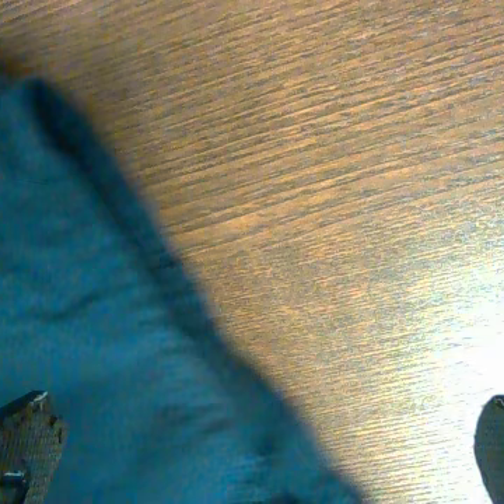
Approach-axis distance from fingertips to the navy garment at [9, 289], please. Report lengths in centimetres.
8.9cm

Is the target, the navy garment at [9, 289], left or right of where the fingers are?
Left

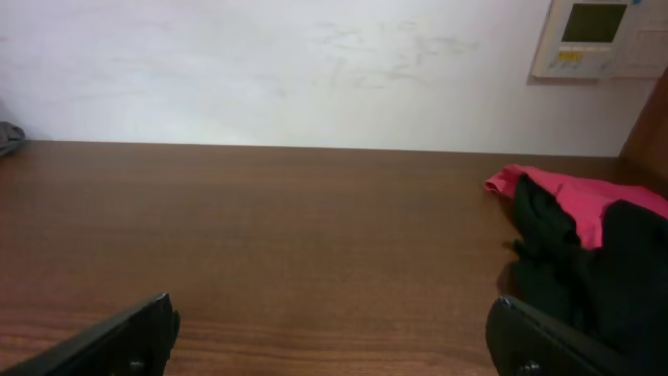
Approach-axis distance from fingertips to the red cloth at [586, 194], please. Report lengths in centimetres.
29.3cm

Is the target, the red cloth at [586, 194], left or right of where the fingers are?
Right

